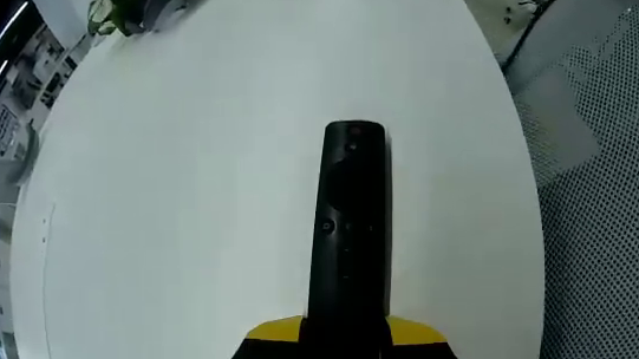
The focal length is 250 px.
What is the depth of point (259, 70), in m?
0.195
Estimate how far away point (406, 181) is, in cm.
14.9
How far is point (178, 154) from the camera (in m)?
0.169
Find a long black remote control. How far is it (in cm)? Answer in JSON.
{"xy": [343, 327], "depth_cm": 10.0}
